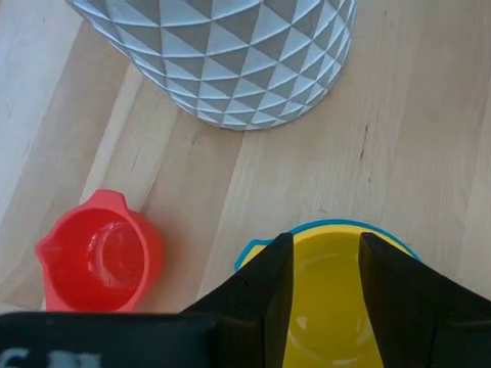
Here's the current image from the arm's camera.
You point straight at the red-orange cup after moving 13 centimetres left and 5 centimetres down.
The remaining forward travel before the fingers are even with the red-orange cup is 8 centimetres.
